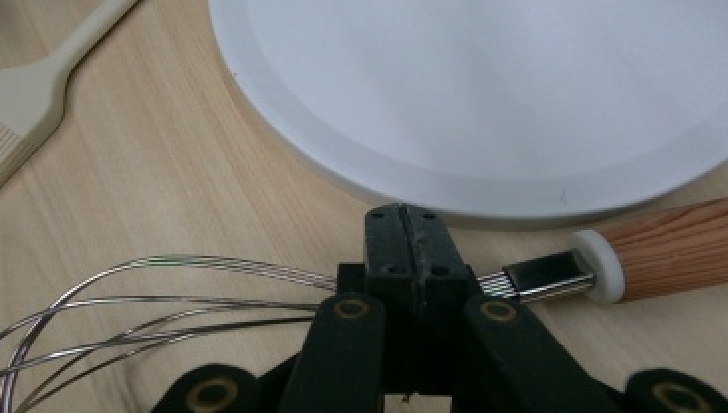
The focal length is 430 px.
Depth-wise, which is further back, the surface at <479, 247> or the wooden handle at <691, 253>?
The surface at <479, 247> is further.
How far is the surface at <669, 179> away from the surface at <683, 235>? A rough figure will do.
It comes to 2 cm.
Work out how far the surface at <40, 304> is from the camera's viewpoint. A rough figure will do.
I'd say 14 cm.
